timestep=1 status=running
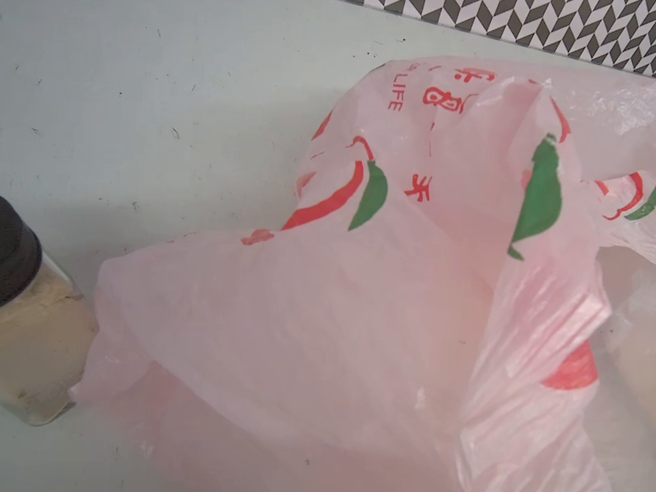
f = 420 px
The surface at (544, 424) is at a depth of 0.095 meters.
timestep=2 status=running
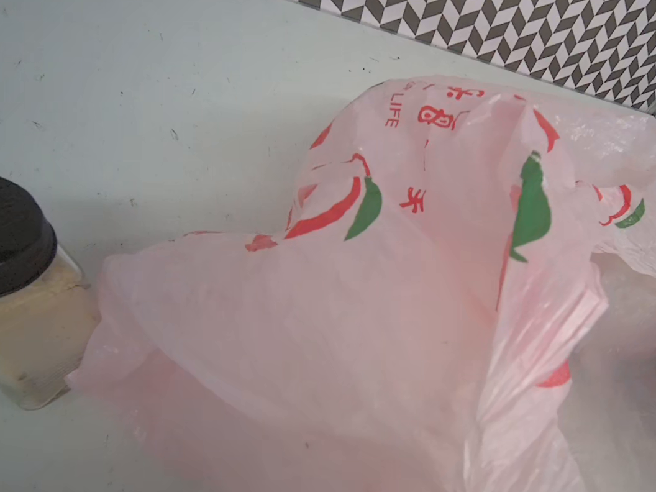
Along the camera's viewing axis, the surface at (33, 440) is 0.239 meters out.
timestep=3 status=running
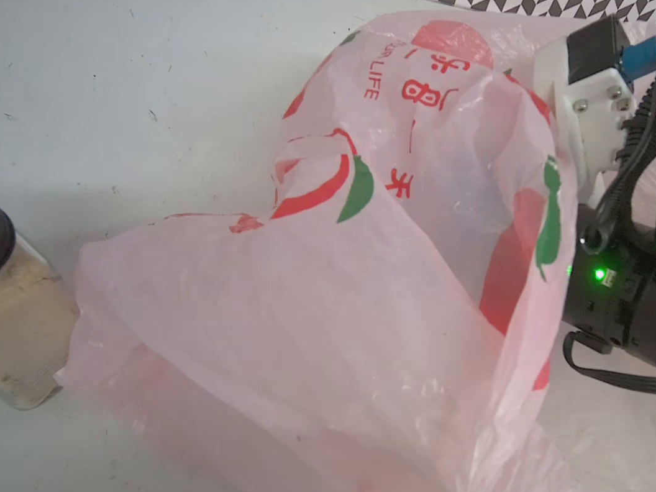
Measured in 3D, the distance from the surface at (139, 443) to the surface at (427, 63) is 0.227 meters.
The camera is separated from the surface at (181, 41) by 0.406 meters.
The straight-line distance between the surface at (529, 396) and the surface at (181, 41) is 0.399 meters.
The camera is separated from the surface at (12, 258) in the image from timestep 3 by 0.181 meters.
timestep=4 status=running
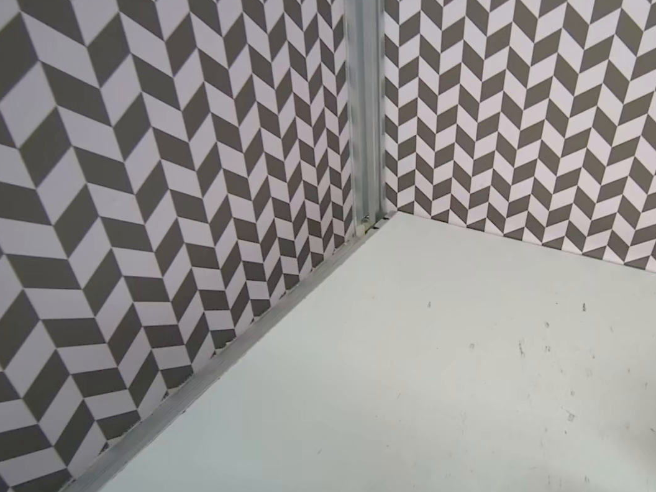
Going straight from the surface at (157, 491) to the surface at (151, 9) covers 0.268 meters.
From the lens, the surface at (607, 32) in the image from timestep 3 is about 0.189 meters away.
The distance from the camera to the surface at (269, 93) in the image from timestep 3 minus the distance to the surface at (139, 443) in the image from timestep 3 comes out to 0.158 meters.
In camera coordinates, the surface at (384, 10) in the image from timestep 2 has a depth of 0.542 meters.
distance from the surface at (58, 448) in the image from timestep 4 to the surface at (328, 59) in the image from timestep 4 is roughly 0.381 meters
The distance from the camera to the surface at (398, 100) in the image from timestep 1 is 0.217 meters.
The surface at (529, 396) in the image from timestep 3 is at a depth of 0.097 meters.
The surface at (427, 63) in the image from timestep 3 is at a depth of 0.198 meters.
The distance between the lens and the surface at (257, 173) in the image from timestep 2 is 0.369 meters.
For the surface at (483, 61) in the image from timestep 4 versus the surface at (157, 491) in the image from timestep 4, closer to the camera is the surface at (157, 491) in the image from timestep 4.
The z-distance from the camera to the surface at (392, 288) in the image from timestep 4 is 0.389 meters.
